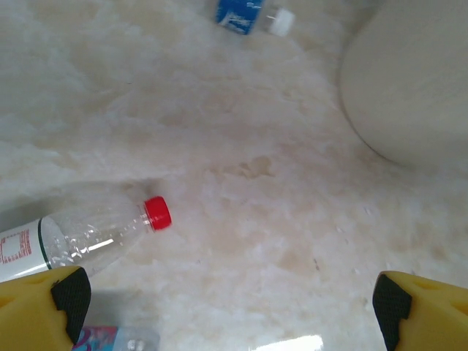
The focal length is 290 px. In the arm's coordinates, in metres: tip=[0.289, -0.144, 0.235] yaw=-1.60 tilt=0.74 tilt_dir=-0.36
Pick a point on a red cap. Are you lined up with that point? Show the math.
Red cap: pixel (156, 208)
Spot straight below the gripper: (170, 257)
Error right in the picture: about -0.018 m
Error up in the picture: about 0.045 m
Picture right, in the arm's axes = (cos(yaw), sin(yaw)) = (cos(-1.60), sin(-1.60)) = (-0.029, -1.000)
Picture up, in the arm's axes = (-sin(yaw), cos(yaw)) = (1.000, -0.029)
Move = error right * picture right + error up * picture up = -0.018 * (-0.029, -1.000) + 0.045 * (1.000, -0.029) = (0.046, 0.017) m
Goal = tip + move = (0.289, -0.144) + (0.046, 0.017) = (0.335, -0.127) m
Length of the move = sqrt(0.046^2 + 0.017^2) = 0.049 m
Lined up (within 0.02 m)? 0.049 >= 0.02, so no
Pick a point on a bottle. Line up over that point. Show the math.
Bottle: pixel (90, 235)
Spot straight below the gripper: (170, 257)
Error right in the picture: about -0.075 m
Error up in the picture: about 0.020 m
Picture right, in the arm's axes = (cos(yaw), sin(yaw)) = (cos(-1.60), sin(-1.60)) = (-0.029, -1.000)
Picture up, in the arm's axes = (-sin(yaw), cos(yaw)) = (1.000, -0.029)
Move = error right * picture right + error up * picture up = -0.075 * (-0.029, -1.000) + 0.020 * (1.000, -0.029) = (0.022, 0.074) m
Goal = tip + move = (0.289, -0.144) + (0.022, 0.074) = (0.311, -0.070) m
Length of the move = sqrt(0.022^2 + 0.074^2) = 0.077 m
Already lined up (within 0.02 m)? 0.077 >= 0.02, so no
